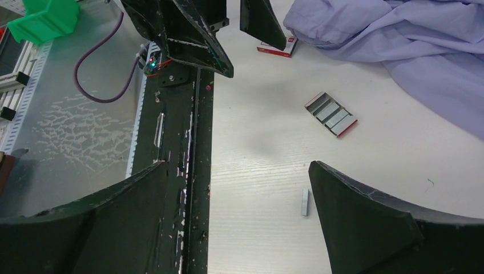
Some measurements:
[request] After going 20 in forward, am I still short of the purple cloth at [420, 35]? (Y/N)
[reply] N
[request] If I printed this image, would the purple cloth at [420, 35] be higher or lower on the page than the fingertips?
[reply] higher
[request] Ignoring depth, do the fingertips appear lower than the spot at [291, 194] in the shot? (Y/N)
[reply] N
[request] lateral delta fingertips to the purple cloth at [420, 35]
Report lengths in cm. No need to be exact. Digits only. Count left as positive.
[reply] -26
